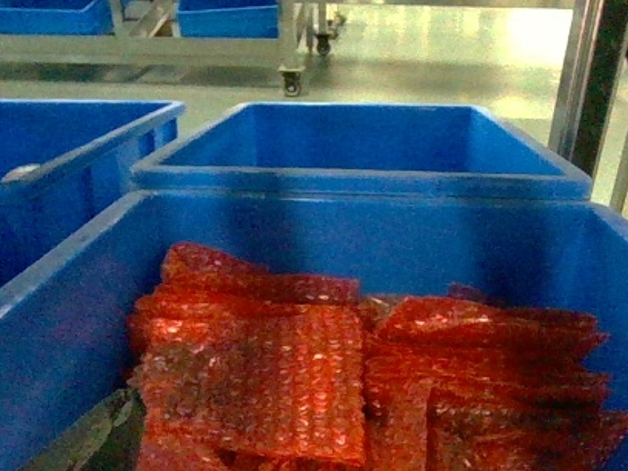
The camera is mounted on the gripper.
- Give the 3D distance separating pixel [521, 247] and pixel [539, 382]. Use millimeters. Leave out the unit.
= 139
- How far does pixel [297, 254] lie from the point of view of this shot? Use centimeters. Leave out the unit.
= 47.9
